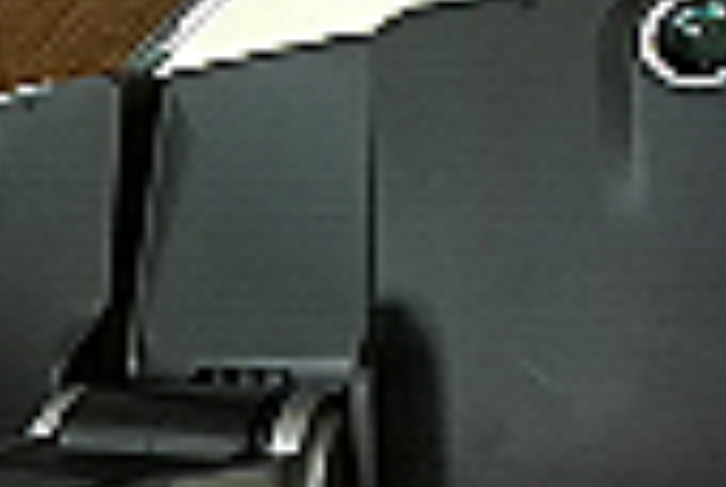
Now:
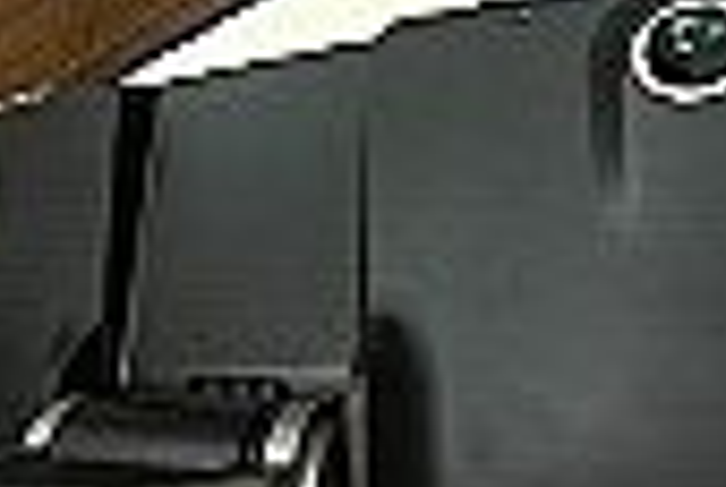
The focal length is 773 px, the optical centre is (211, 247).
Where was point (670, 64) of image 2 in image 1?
moved
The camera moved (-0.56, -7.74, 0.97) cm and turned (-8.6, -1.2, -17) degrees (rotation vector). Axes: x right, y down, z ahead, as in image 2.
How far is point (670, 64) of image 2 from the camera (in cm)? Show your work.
Same point in image 1: it moved, so can't triangulate
Depth by eye ~ 39.5 cm
